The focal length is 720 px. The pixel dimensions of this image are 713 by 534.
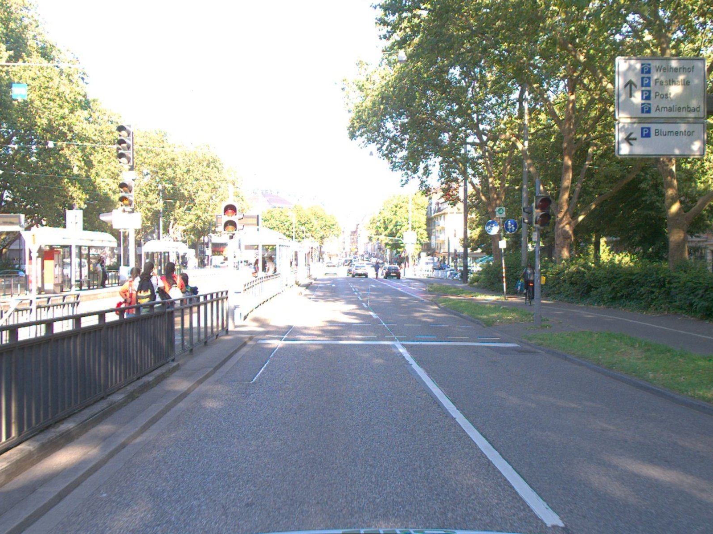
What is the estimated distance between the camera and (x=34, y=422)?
580 cm

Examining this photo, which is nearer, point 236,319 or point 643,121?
point 643,121

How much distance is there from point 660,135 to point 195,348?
9930 millimetres

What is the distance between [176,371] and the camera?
10321 mm

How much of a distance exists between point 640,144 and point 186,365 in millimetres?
9726

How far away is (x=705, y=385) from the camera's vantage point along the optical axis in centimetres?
927

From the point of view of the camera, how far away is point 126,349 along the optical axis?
832 cm

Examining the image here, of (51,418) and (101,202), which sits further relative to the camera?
(101,202)

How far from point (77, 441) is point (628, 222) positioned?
5040 centimetres

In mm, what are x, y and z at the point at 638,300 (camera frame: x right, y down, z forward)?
(9066, 1017, 23064)

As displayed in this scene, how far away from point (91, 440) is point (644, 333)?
13051mm

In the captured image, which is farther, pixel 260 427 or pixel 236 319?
pixel 236 319

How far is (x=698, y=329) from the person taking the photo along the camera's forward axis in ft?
53.7

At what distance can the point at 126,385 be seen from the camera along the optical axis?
8272mm

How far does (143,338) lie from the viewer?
29.8 ft

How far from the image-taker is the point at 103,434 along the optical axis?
256 inches

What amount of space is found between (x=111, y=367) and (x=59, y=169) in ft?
173

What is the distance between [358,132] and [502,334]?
2249cm

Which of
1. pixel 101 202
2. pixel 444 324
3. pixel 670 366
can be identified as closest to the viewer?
pixel 670 366

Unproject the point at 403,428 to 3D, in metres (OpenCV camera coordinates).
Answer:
(0.47, 1.54, 7.19)

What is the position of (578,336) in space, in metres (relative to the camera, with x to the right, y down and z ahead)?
(4.77, 1.42, 15.43)

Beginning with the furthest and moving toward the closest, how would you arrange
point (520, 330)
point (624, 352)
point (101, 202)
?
1. point (101, 202)
2. point (520, 330)
3. point (624, 352)

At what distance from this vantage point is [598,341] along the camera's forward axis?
14.1 m
